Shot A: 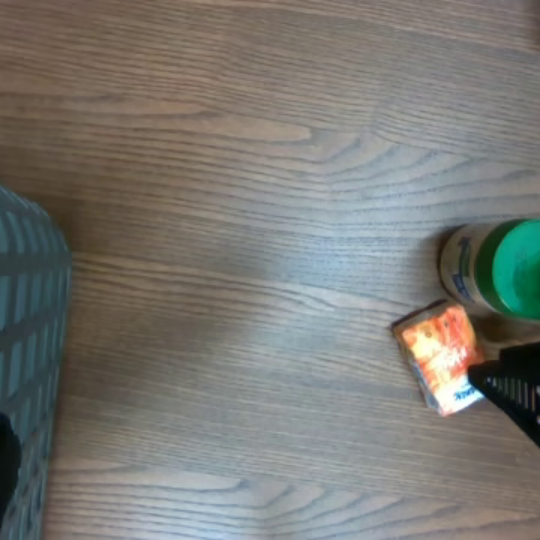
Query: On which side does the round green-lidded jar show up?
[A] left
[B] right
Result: B
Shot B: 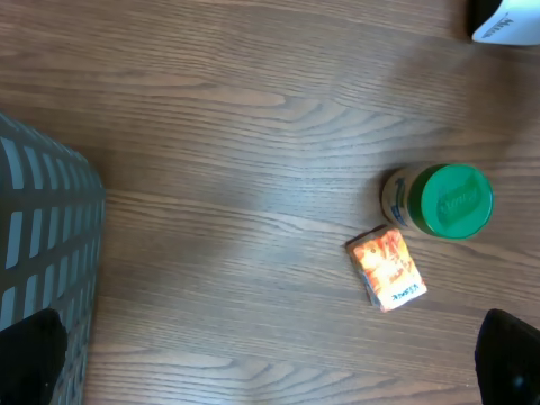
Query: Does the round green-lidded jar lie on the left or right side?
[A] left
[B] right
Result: B
